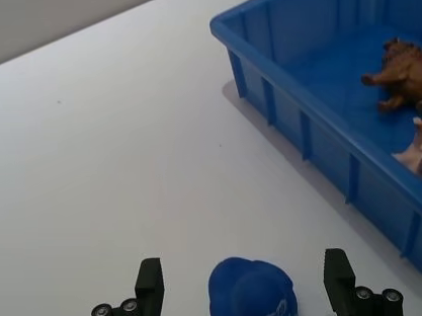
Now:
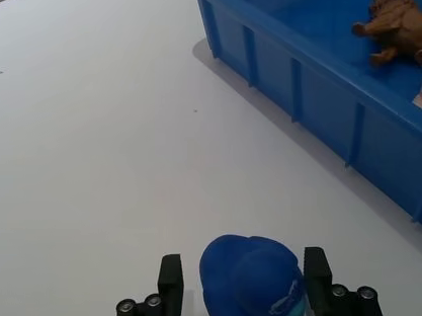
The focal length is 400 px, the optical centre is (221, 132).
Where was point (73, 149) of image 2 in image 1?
[113, 172]
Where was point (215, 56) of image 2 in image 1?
[241, 96]
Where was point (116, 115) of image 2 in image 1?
[152, 145]
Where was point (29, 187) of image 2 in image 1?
[75, 203]
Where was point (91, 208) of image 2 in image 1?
[125, 225]
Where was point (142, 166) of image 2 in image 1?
[170, 191]
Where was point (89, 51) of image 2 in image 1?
[132, 84]
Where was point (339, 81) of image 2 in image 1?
[334, 133]
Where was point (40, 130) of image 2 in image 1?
[87, 153]
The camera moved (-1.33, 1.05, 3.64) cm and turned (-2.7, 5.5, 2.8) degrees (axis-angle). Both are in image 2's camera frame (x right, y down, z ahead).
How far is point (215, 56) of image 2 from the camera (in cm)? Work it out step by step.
Same point in image 1: (241, 96)
Lens distortion: small
Corrected for the turn = (241, 96) rotated by (2.7, -5.5, -2.8) degrees = (200, 77)
Parallax in y = 77 - 56 = 21 px
Pixels from centre = 77 - 132 = -55 px
Depth = (focal length * move down - pixels from centre * move ahead) / parallax = (400 * 1.05 - (-55) * 3.64) / 21 = (420 - (-200.2)) / 21 = 620.2 / 21 = 29.5 cm
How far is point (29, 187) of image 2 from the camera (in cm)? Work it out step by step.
Same point in image 1: (75, 203)
Lens distortion: small
Corrected for the turn = (75, 203) rotated by (2.7, -5.5, -2.8) degrees = (35, 194)
Parallax in y = 194 - 187 = 7 px, too small to triangulate
Depth by eye ~ 25.0 cm
